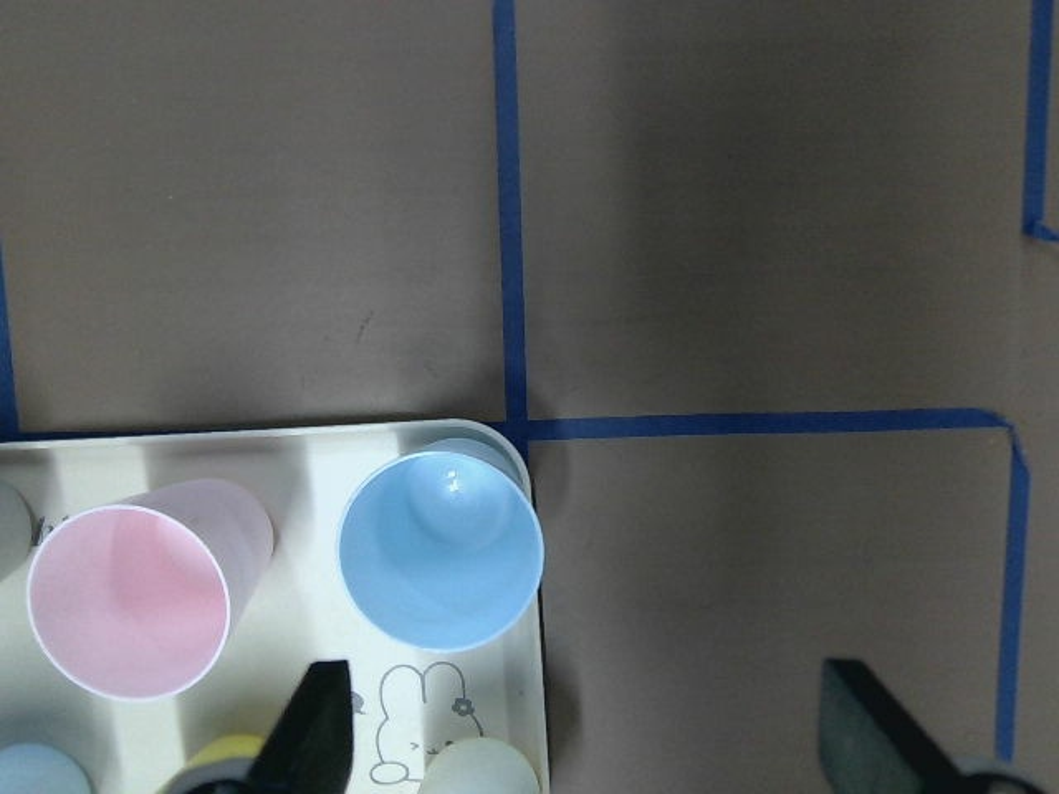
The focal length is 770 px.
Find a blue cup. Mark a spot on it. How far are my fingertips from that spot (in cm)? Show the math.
Where the fingertips would meet: at (592, 674), depth ≈ 16.0 cm
Blue cup: at (439, 538), depth ≈ 34.6 cm
Forward = object depth - fingertip depth = 34.6 - 16.0 = 18.6 cm
Right of the fingertips ≈ -5.6 cm
Down from the fingertips ≈ 0.6 cm
Straight-line distance = sqrt(forward^2 + right^2 + down^2) = sqrt(18.6^2 + (-5.6)^2 + 0.6^2) = 19.4 cm
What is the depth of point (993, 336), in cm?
34.1
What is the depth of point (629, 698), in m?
0.36
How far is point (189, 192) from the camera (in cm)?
32.8
